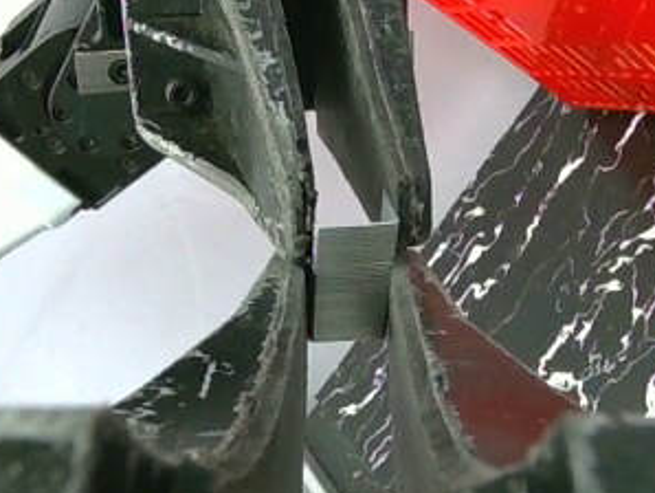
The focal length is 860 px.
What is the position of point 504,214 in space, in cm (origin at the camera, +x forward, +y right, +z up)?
(75.9, 15.7, 2.9)

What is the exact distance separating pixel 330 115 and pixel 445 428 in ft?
0.33

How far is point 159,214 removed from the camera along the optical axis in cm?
77.1

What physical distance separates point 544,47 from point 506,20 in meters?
0.04

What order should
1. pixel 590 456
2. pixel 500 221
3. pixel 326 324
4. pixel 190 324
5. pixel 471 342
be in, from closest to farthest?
pixel 590 456
pixel 471 342
pixel 326 324
pixel 500 221
pixel 190 324

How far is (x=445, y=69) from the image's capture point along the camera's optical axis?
2.675ft

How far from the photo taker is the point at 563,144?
74.6cm

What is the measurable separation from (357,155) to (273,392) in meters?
0.07

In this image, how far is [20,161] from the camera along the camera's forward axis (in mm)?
305

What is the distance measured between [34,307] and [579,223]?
46.5 centimetres

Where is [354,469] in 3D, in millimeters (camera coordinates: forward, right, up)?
(739, 24, -185)

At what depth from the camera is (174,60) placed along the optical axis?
0.597 ft

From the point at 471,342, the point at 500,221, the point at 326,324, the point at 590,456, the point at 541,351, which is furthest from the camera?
the point at 500,221

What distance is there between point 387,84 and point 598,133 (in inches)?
24.88

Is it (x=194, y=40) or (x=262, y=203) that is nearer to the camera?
(x=262, y=203)

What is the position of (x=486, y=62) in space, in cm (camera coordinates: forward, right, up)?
(82.6, 15.6, 18.0)

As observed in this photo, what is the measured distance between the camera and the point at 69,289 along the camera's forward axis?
766 mm

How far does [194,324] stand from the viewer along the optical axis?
32.22 inches

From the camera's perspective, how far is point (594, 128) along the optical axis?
725 millimetres

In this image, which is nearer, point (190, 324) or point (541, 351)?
point (541, 351)

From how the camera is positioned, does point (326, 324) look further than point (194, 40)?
No

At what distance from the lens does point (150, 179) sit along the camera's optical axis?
757 millimetres

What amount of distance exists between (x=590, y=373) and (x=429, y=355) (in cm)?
53.7
